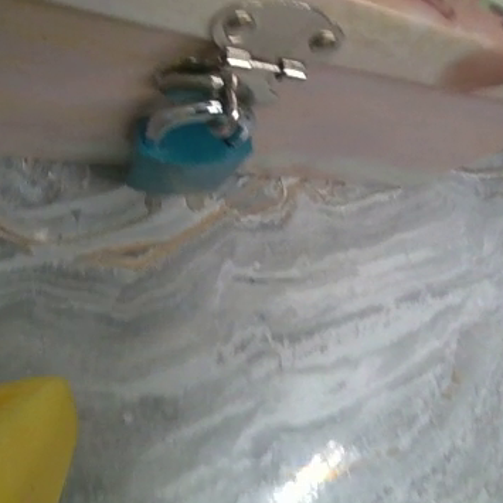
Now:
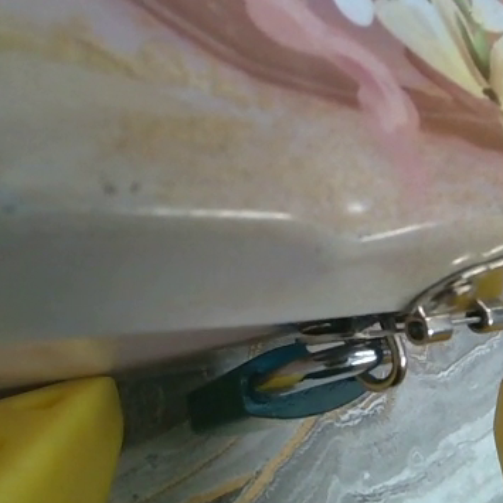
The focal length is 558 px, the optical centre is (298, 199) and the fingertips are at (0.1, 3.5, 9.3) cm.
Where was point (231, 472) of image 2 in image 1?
[141, 236]
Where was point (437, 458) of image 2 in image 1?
[322, 267]
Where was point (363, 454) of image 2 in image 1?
[257, 249]
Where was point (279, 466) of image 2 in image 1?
[182, 242]
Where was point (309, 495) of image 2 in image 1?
[205, 267]
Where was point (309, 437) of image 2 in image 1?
[211, 227]
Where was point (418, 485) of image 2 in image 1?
[302, 282]
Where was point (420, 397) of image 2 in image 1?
[315, 220]
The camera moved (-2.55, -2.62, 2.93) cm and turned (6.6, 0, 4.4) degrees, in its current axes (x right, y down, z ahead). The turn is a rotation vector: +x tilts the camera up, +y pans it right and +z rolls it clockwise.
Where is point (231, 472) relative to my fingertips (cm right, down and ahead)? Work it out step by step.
Match in image 1: (141, 236)
Lens distortion: small
Without the rotation = (141, 236) rotated by (-6.6, 0, -4.4) degrees = (144, 314)
Shift in y = 314 - 472 = -158 px
Pixels from centre = 314 - 199 = 115 px
Depth = (focal length * move down - pixels from centre * move ahead) / shift = (558 * (-2.62) - 115 * 2.93) / (-158) = (-1461.96 - 336.95) / (-158) = -1798.91 / (-158) = 11.4 cm
Right of the camera = (x - centre x) * depth / focal length = (231 - 298) * 11.4 / 558 = -1.4 cm
Down from the camera = (y - centre y) * depth / focal length = (472 - 199) * 11.4 / 558 = 5.6 cm
From the fingertips = (right, down, depth) - fingertips = (-1.4, 5.6, 11.4) - (0.1, 3.5, 9.3) = (-1.5, 2.1, 2.1) cm
Between the fingers? no
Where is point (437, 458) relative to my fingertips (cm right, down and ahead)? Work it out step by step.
Match in image 1: (322, 267)
Lens distortion: small
Without the rotation = (322, 267) rotated by (-6.6, 0, -4.4) degrees = (330, 331)
Shift in y = 331 - 458 = -127 px
Pixels from centre = 331 - 199 = 132 px
Depth = (focal length * move down - pixels from centre * move ahead) / shift = (558 * (-2.62) - 132 * 2.93) / (-127) = (-1461.96 - 386.76) / (-127) = -1848.72 / (-127) = 14.6 cm
Right of the camera = (x - centre x) * depth / focal length = (437 - 298) * 14.6 / 558 = 3.6 cm
Down from the camera = (y - centre y) * depth / focal length = (458 - 199) * 14.6 / 558 = 6.8 cm
From the fingertips = (right, down, depth) - fingertips = (3.6, 6.8, 14.6) - (0.1, 3.5, 9.3) = (3.5, 3.3, 5.3) cm
Between the fingers? no
